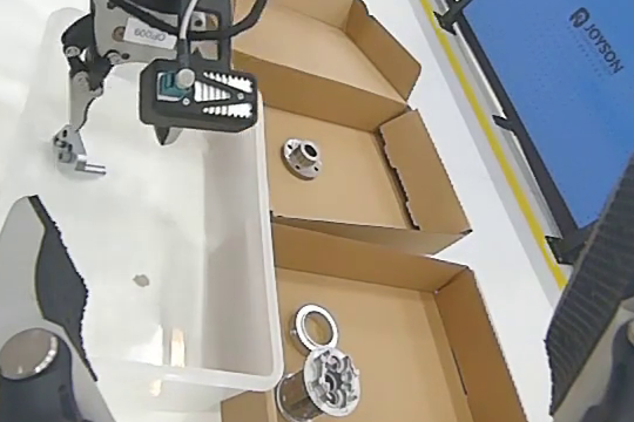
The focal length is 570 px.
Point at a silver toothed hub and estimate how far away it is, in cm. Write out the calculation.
Position in the image: (324, 385)
Endpoints: (309, 355), (324, 414)
Span in pixels = sqrt((324 - 309)**2 + (414 - 355)**2) = 61 px
Actual span ~ 4.7 cm
Depth = focal length * actual span / span in pixels = 570 * 4.7 / 61 = 43.9 cm
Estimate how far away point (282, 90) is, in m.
0.73
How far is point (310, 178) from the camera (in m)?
0.68
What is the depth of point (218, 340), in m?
0.46
